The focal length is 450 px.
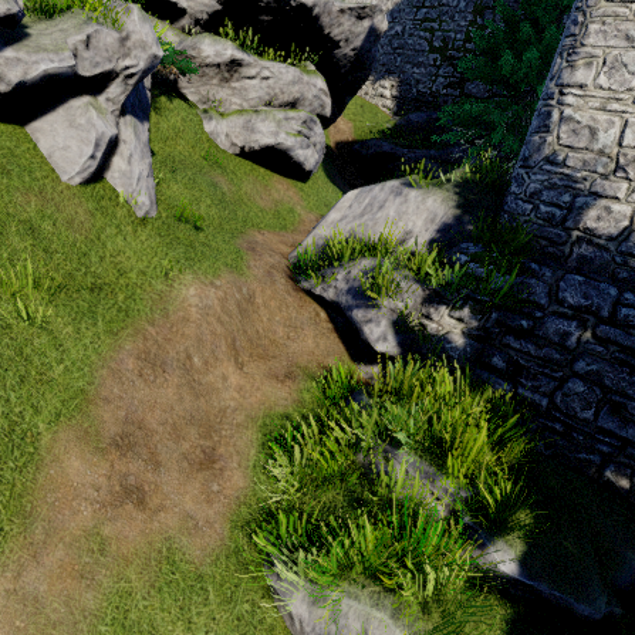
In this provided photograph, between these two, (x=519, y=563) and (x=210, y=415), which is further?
(x=210, y=415)

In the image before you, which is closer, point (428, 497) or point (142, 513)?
point (142, 513)

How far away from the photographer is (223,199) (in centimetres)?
978

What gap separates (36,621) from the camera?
392cm

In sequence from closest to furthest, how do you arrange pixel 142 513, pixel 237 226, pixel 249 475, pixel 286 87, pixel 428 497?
1. pixel 142 513
2. pixel 428 497
3. pixel 249 475
4. pixel 237 226
5. pixel 286 87

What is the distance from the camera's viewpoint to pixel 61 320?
213 inches

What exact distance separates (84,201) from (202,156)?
4.71 metres

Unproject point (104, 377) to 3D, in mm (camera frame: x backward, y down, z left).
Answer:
(-5393, 670, 2478)

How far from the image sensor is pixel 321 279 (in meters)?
8.54

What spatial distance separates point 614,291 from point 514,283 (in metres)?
1.33

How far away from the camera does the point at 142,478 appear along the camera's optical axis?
5075 mm

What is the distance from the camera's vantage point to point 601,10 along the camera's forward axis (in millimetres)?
6470

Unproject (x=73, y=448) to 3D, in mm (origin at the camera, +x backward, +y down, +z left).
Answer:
(-4751, 1296, 2467)

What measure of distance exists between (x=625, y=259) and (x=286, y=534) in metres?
6.07

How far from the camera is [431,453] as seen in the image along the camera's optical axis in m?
5.65

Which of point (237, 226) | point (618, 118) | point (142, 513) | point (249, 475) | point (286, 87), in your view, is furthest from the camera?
point (286, 87)

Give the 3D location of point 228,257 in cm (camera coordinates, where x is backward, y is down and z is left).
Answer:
(-795, -108, 158)

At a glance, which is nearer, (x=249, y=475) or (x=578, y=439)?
(x=249, y=475)

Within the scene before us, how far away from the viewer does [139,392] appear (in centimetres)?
558

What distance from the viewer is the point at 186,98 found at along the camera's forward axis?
1147 cm

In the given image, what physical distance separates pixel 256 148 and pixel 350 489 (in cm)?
935

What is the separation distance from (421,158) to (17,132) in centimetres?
1534

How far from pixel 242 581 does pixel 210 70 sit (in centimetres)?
1150
